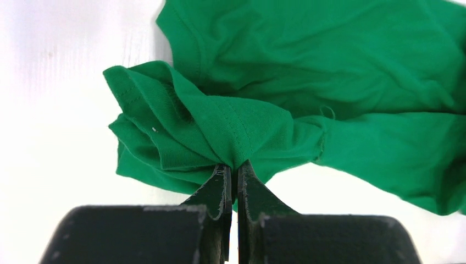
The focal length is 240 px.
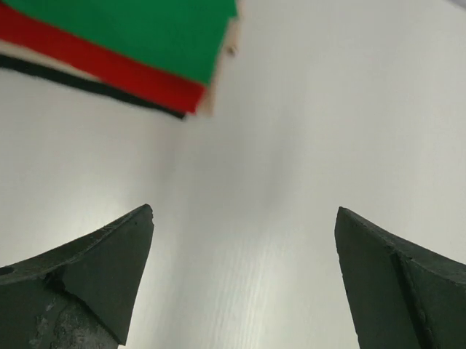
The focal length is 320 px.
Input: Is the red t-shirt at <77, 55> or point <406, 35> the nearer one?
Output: red t-shirt at <77, 55>
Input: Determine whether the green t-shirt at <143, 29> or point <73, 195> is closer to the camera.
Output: green t-shirt at <143, 29>
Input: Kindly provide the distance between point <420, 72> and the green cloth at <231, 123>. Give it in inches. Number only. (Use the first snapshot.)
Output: 10.3
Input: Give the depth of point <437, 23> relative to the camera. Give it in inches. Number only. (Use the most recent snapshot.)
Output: 16.4
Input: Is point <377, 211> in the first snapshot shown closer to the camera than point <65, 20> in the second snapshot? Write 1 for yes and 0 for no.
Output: 0
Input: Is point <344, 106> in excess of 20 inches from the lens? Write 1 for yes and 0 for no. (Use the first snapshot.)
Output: 0
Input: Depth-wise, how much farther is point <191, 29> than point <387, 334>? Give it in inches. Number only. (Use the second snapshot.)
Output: 6.7
